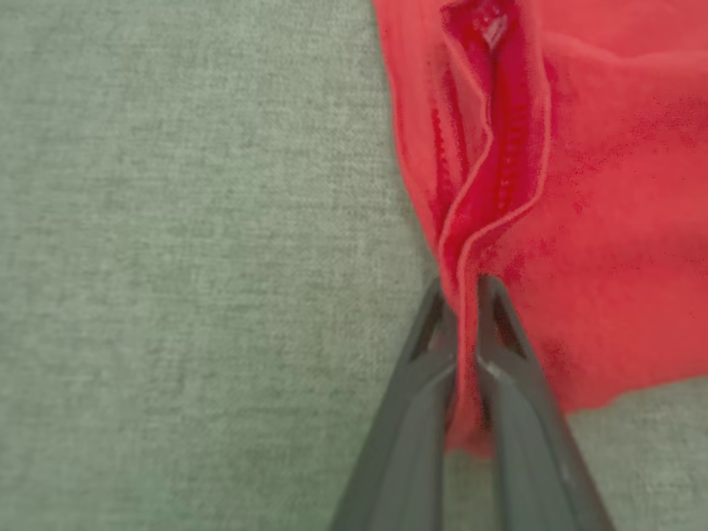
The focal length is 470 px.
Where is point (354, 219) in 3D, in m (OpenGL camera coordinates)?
(0.001, 0.010, -0.106)

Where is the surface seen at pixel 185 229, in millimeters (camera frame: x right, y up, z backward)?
(-35, 8, -109)

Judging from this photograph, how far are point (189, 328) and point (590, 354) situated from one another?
83 millimetres

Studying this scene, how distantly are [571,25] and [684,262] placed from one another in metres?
0.072

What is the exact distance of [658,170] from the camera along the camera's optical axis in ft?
0.334

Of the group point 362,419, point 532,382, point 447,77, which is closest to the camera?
point 532,382

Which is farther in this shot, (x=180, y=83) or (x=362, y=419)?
(x=180, y=83)

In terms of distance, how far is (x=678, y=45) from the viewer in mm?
113

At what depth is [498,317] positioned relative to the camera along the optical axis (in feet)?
0.287

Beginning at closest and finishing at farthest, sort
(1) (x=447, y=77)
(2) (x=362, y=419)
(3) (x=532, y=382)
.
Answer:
(3) (x=532, y=382), (2) (x=362, y=419), (1) (x=447, y=77)

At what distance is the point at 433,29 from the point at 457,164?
39 mm

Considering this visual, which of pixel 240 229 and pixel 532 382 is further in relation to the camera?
pixel 240 229

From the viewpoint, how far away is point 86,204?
0.370 ft

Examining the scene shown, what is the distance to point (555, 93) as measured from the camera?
108 millimetres

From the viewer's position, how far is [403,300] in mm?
99

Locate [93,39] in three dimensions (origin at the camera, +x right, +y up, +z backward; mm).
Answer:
(-65, 57, -131)

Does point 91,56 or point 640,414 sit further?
point 91,56

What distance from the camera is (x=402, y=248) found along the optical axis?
10.3 cm

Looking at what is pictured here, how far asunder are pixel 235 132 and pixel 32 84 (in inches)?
2.07

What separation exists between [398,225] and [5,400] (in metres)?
0.084

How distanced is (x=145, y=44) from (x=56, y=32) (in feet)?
0.080

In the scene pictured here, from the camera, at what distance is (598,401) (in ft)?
0.292

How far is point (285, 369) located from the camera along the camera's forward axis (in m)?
0.097
